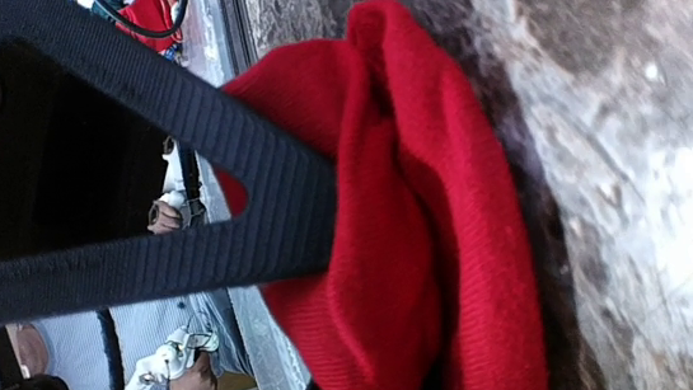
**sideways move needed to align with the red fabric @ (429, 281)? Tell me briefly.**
About 0.8 cm right.

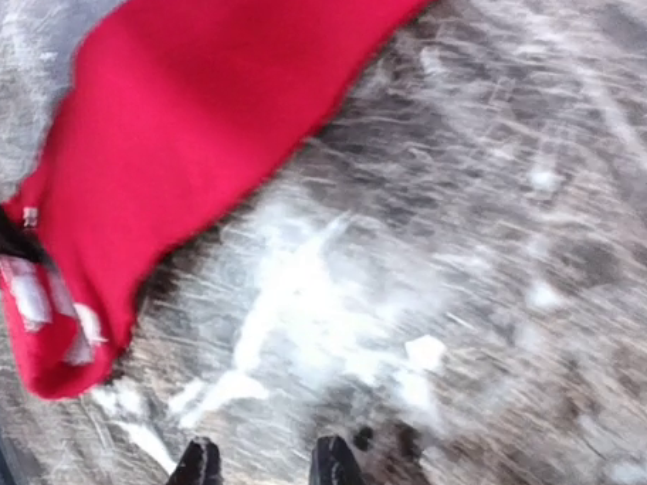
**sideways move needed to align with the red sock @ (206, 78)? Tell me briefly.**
About 1.5 cm left.

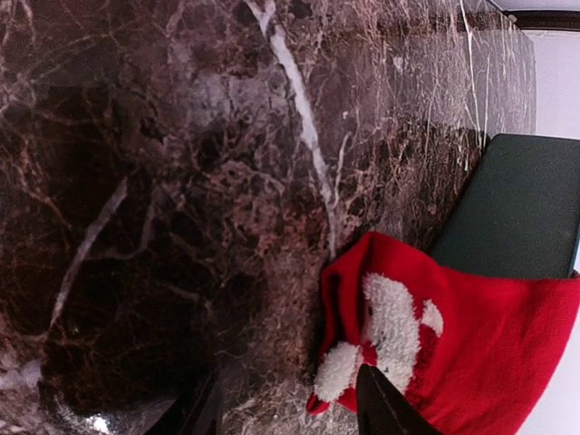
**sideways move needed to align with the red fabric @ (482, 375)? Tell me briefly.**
About 6.9 cm right.

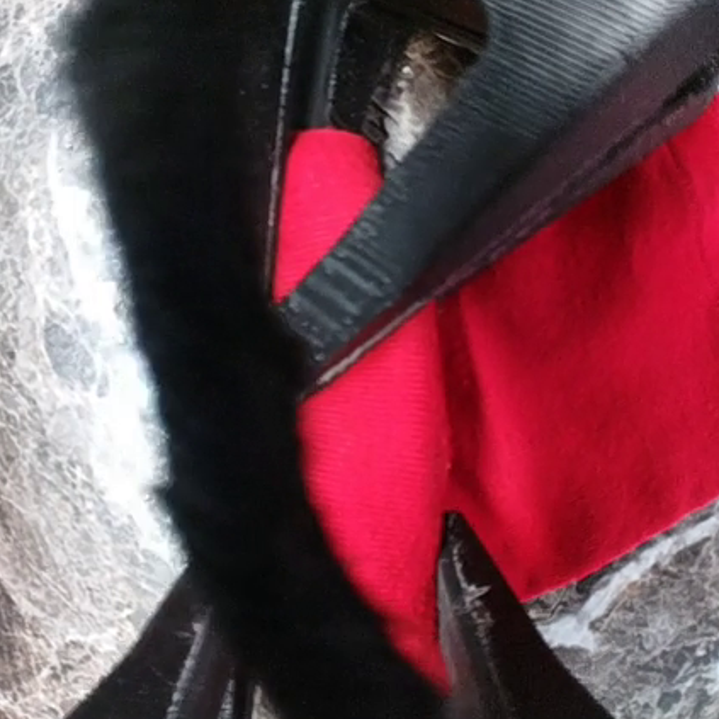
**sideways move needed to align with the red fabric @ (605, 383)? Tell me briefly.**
About 4.5 cm right.

